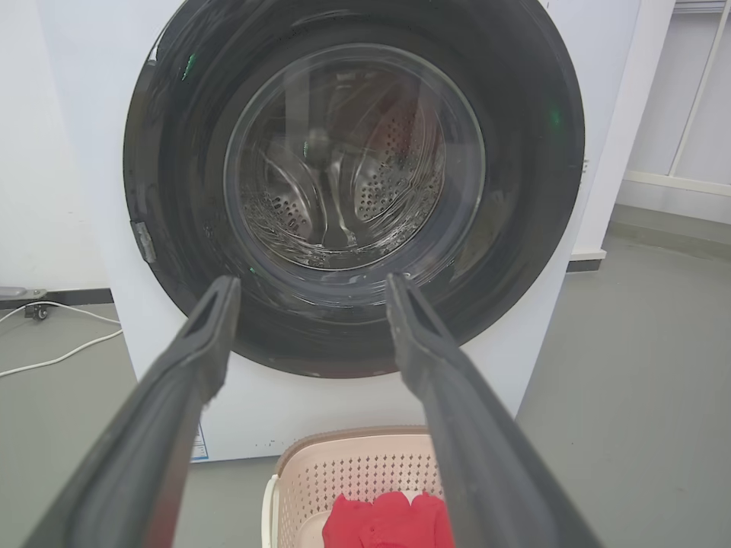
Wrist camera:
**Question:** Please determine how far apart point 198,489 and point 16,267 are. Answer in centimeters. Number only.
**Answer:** 89

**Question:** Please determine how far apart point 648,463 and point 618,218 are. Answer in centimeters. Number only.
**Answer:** 128

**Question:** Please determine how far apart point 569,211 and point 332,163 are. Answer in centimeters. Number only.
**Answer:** 28

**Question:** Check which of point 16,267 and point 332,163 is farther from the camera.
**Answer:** point 16,267

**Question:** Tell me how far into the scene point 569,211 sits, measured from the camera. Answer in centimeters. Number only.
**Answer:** 46

